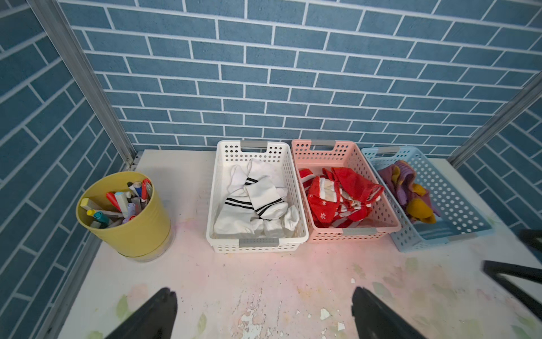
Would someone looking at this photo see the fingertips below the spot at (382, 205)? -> yes
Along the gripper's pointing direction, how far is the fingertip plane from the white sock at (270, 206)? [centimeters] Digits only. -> 35.8
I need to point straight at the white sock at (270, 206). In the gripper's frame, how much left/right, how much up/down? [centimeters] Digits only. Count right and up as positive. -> [1.4, -19.5]
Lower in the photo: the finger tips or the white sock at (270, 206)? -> the finger tips
